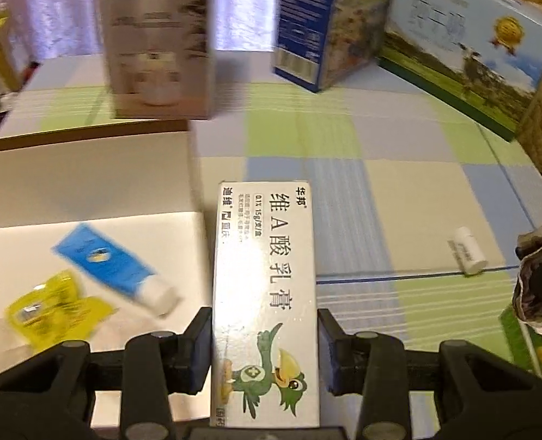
Input: Estimate the camera's range to point column 504, row 61.
a: 488 mm
b: 997 mm
Output: a
Input: Estimate the camera's range to the open brown box seen at column 22, row 200.
a: 343 mm
b: 516 mm
Output: a
Input: Estimate the camera's range to the blue tube seen at column 114, row 268.
a: 94 mm
b: 178 mm
c: 644 mm
d: 339 mm
Output: d
Input: Estimate the camera's range to the yellow packet seen at column 52, row 315.
a: 556 mm
b: 82 mm
c: 293 mm
d: 155 mm
Output: c
Input: Estimate the camera's range to point column 430, row 336.
a: 656 mm
b: 2481 mm
c: 1275 mm
d: 337 mm
Output: d
Input: Estimate the camera's range to the small white bottle seen at column 468, row 250.
a: 375 mm
b: 529 mm
c: 266 mm
d: 188 mm
Output: a
Input: How far is the white ointment carton seen at column 265, row 298 from me, looking through this camera?
a: 77 mm
b: 31 mm
c: 49 mm
d: 122 mm
Output: d
